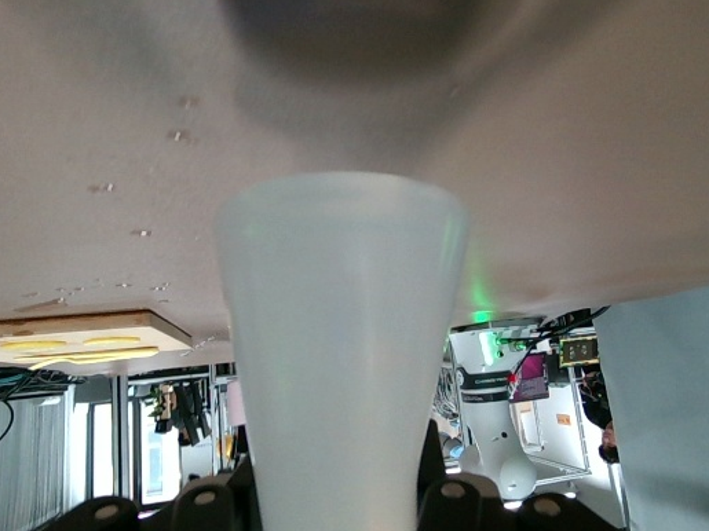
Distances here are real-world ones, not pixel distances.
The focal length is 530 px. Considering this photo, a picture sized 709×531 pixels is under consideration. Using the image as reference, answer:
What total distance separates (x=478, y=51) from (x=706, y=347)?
1.790m

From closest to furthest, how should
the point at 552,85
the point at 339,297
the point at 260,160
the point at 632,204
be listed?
the point at 339,297 < the point at 552,85 < the point at 260,160 < the point at 632,204

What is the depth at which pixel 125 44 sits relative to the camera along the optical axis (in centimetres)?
13.1

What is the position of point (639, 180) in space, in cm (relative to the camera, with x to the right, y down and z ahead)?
(15.2, -4.5, 27.4)

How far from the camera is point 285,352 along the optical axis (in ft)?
0.414

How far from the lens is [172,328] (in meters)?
0.680

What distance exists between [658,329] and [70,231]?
192.6cm

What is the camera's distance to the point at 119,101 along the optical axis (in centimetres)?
15.6

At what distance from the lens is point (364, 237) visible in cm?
12.2

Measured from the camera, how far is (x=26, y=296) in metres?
0.423

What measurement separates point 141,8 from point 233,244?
0.057 meters

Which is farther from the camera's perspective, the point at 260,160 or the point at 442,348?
the point at 260,160

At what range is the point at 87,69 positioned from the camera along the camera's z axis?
140 mm

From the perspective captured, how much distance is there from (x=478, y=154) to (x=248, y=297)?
0.128 metres

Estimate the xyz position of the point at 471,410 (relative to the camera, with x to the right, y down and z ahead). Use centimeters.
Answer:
(28.0, 34.6, 126.3)

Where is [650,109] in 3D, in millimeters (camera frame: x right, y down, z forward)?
(110, -58, 189)

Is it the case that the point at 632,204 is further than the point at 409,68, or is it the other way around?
the point at 632,204

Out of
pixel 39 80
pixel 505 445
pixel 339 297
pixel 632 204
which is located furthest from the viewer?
pixel 505 445

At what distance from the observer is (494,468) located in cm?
118.3

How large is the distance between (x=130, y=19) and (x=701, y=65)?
0.166 meters

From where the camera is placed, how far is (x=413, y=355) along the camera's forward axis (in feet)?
0.421

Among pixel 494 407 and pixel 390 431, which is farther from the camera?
pixel 494 407

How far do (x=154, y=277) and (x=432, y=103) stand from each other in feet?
0.967
